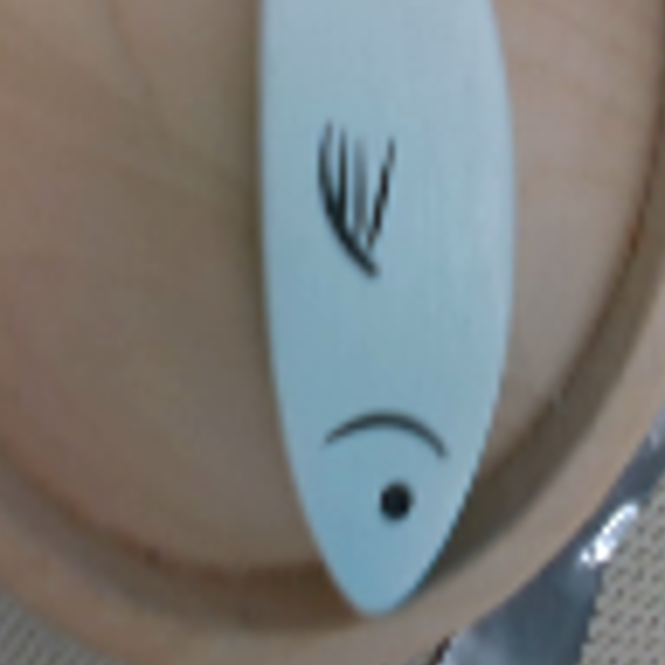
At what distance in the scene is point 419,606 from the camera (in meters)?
0.109

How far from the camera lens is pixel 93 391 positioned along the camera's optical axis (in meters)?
0.110

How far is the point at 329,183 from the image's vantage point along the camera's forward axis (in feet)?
0.291

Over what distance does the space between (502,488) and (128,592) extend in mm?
51

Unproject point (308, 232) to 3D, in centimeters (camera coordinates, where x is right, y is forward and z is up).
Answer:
(-0.3, 9.0, 0.8)

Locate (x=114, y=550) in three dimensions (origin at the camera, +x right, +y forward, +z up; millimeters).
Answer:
(-30, 115, -22)

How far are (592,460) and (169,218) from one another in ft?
0.188

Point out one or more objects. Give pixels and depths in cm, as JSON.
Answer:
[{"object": "wooden plate", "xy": [100, 294], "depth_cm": 10.6}]

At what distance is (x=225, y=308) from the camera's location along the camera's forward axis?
10.9 centimetres

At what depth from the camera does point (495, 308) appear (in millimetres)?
95

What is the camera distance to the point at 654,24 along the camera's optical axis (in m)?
0.105

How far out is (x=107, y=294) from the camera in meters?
0.106

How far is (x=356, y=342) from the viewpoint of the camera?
9.3 cm

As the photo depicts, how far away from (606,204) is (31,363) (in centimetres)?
7.5
